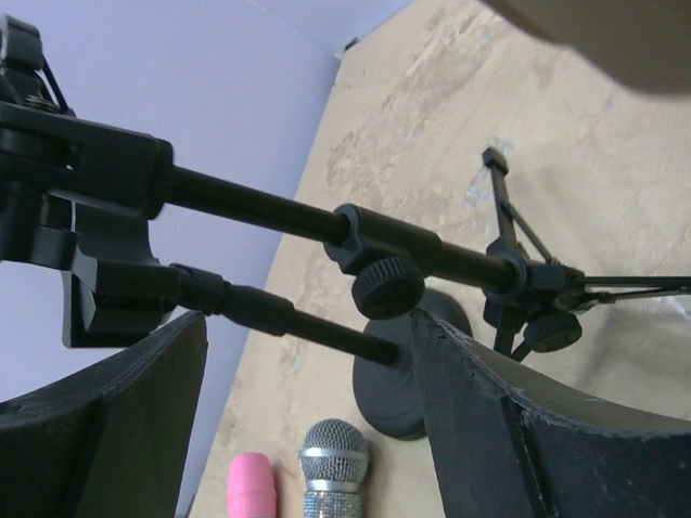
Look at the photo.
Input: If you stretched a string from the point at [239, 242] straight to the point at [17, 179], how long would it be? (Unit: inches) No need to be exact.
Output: around 23 in
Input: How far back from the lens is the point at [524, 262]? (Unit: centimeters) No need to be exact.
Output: around 21 cm
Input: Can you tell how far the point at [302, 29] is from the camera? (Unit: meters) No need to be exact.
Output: around 0.74 m
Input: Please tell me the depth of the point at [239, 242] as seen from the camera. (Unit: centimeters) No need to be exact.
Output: around 69 cm
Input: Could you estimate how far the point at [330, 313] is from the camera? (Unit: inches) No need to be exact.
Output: around 18 in
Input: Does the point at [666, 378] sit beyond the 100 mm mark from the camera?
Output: yep
